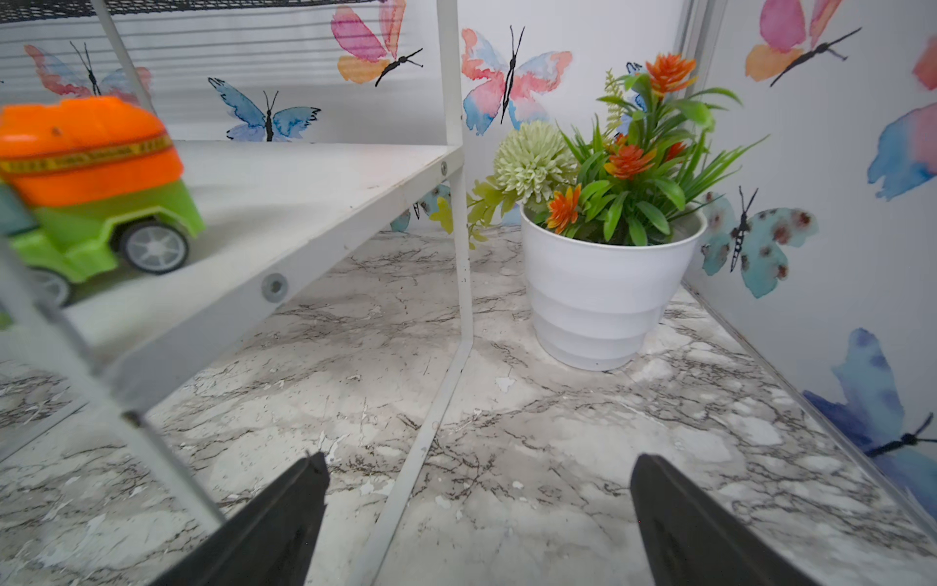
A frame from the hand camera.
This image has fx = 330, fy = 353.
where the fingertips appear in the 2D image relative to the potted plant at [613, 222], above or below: below
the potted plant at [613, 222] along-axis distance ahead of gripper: 5.6 inches
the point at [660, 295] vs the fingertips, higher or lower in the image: higher
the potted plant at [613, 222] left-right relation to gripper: right
